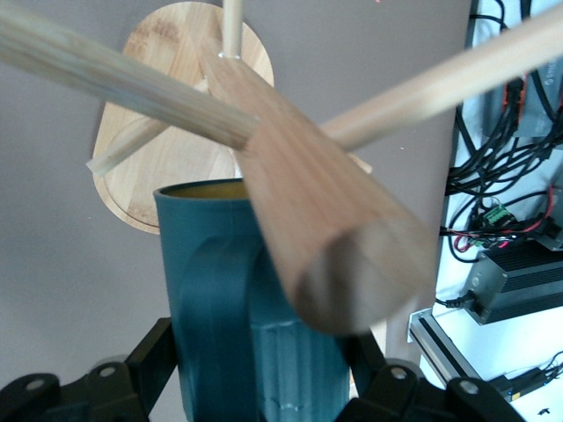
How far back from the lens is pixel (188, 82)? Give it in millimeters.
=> 286
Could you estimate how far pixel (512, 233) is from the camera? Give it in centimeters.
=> 46.6
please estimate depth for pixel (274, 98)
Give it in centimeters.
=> 10.1
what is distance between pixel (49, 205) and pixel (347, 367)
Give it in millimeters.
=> 315
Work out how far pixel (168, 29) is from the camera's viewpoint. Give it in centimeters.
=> 26.3
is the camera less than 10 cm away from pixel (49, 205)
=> no
